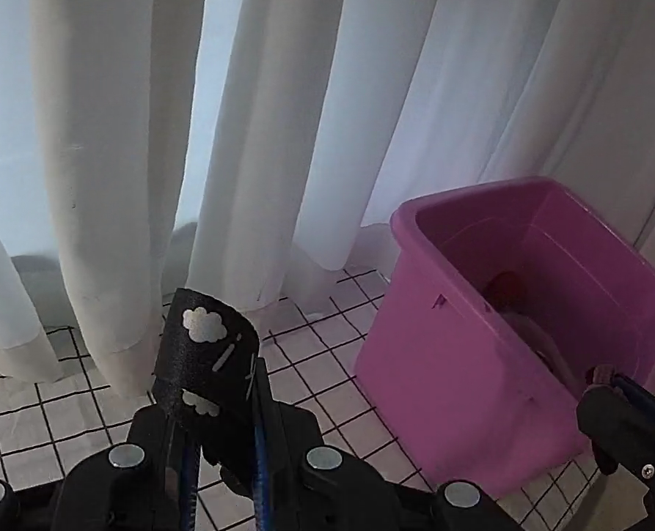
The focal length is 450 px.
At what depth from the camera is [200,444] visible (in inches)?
3.47

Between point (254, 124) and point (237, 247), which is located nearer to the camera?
point (254, 124)

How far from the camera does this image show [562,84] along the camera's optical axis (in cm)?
44.7

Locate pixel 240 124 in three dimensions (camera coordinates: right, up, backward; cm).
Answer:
(-5.2, 8.8, -26.7)

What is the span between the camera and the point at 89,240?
0.236 meters

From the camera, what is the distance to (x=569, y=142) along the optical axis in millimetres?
550

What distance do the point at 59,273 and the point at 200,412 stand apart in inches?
13.07

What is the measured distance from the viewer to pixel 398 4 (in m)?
0.295

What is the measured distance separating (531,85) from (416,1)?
235 mm

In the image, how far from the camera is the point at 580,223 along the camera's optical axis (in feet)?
1.750

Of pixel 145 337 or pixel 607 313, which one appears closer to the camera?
pixel 145 337

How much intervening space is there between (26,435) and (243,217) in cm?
25.4

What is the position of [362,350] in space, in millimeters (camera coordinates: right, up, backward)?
(36, -82, -434)

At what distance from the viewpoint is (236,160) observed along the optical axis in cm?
28.2

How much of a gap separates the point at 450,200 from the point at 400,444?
0.231m

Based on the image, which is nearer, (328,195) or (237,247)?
(237,247)

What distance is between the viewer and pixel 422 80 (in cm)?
41.6

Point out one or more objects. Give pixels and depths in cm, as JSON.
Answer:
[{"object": "white curtains", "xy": [93, 76], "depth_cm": 18.0}]
